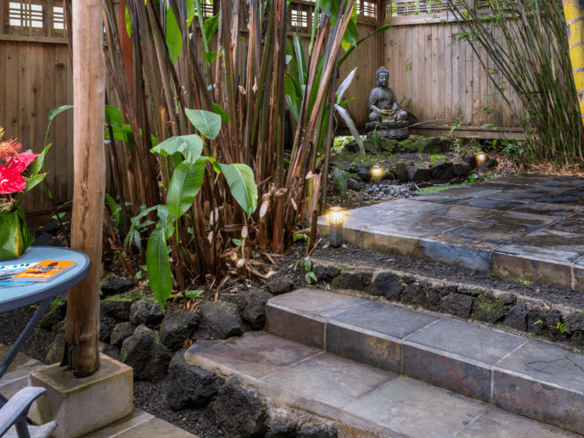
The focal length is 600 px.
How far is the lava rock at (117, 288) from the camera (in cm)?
309.6
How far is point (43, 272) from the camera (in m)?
1.776
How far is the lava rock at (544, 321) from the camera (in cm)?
227.0
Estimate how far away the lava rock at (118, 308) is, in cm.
293.4
